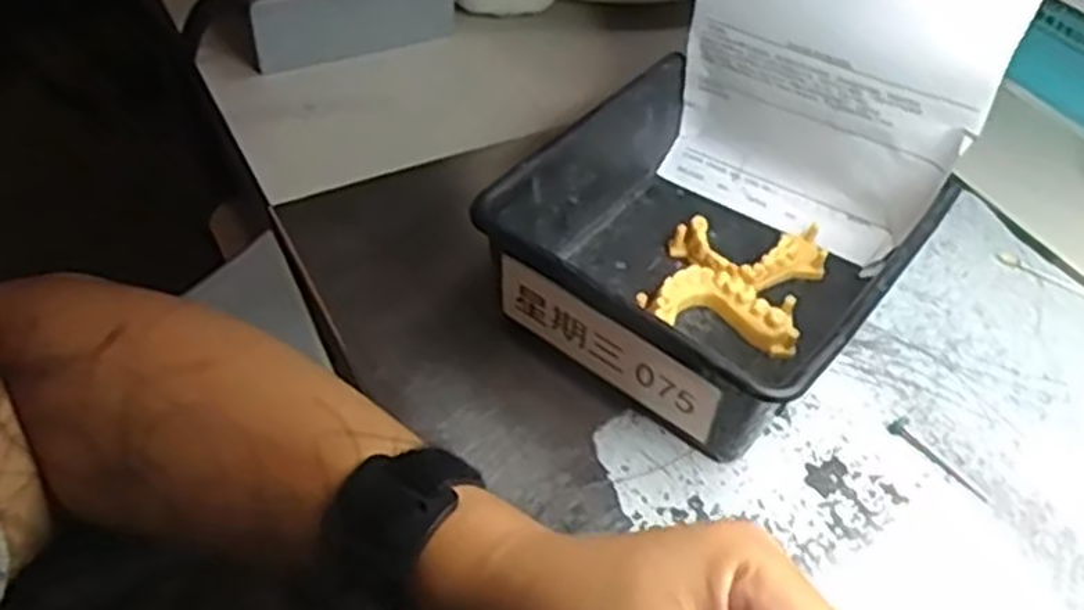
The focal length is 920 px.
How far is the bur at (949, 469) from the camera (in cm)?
40.6
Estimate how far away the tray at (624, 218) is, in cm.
43.9
